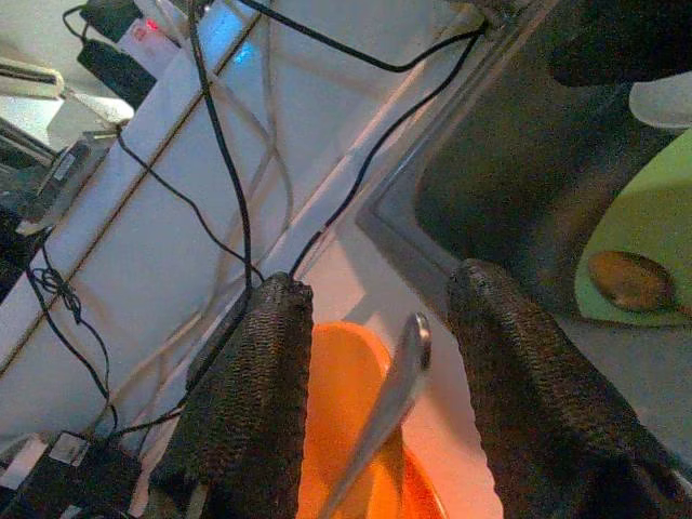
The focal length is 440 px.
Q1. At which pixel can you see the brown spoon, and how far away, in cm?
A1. (631,281), 32.4cm

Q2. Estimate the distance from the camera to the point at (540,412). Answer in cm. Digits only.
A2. 6.2

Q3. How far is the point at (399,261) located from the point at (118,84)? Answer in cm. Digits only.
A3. 38.0

